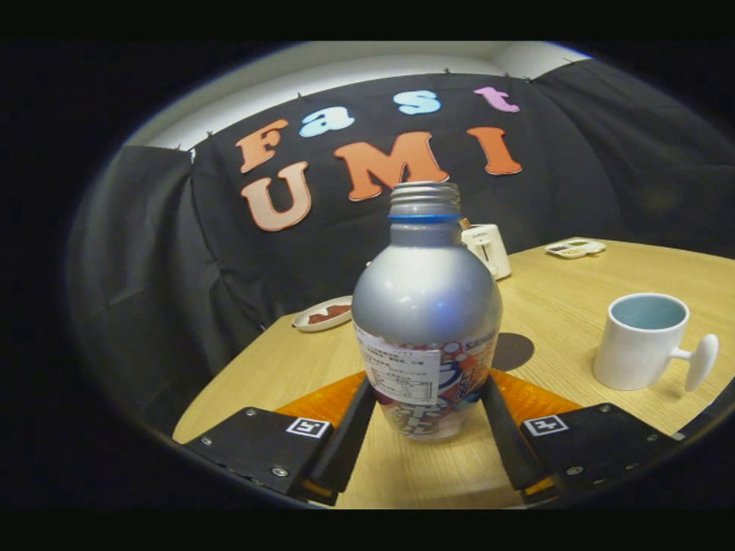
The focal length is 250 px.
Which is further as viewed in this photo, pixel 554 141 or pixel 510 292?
pixel 554 141

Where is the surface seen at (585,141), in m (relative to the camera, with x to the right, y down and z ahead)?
(0.683, -0.549, 0.475)

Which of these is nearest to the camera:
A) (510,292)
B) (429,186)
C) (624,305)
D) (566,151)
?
(429,186)

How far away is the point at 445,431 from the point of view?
0.361ft

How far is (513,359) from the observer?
20.7 centimetres

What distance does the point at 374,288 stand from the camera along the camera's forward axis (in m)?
0.093

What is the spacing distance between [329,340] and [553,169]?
2.758 ft

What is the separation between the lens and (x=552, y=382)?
152mm

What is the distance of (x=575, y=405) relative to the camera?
63 millimetres

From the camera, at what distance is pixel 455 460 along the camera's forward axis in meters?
0.124

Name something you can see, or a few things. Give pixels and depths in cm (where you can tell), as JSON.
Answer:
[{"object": "table", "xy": [575, 291], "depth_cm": 26.5}, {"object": "cup", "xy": [644, 340]}]

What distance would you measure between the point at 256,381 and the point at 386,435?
32.4 cm

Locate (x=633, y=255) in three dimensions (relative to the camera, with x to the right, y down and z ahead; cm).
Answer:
(48.3, -5.2, 26.4)

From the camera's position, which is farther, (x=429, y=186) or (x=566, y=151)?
(x=566, y=151)

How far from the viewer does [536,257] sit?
1.532 feet

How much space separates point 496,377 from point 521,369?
0.118 metres

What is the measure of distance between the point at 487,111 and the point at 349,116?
0.432 metres

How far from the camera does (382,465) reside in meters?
0.144
